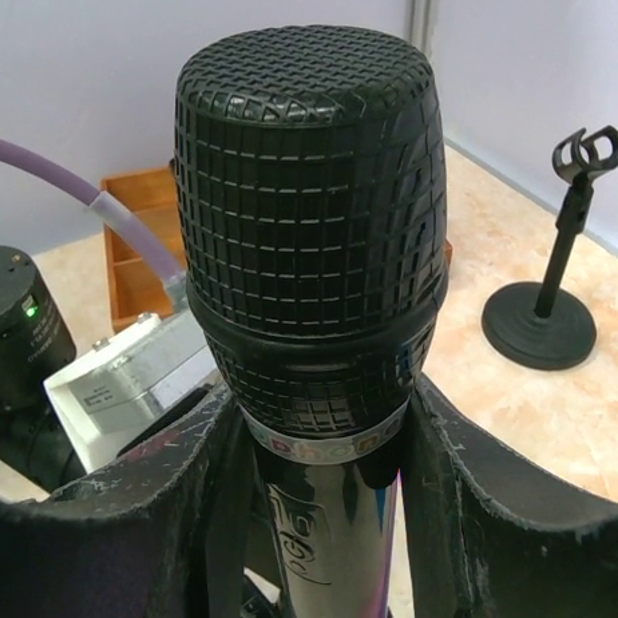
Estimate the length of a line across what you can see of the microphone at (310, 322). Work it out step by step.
True span ≈ 3.8 cm
Opposite edges: (201, 325), (435, 319)
Span in the image = √((435 - 201)² + (325 - 319)²) = 234 px
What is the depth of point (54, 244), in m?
0.74
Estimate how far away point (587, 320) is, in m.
0.58
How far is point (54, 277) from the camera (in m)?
0.64
